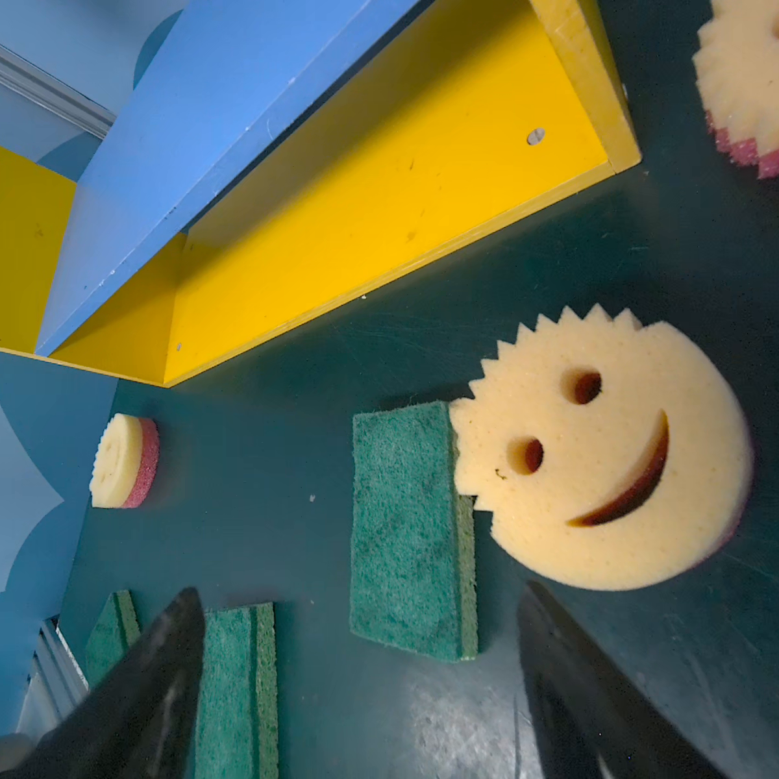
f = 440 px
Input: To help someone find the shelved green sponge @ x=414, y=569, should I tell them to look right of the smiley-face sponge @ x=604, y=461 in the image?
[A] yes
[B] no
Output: B
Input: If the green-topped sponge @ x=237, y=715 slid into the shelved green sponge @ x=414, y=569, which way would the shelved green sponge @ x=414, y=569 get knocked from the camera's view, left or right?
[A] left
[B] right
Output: B
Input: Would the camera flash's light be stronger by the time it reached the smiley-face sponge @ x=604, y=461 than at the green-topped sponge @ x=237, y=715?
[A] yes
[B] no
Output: A
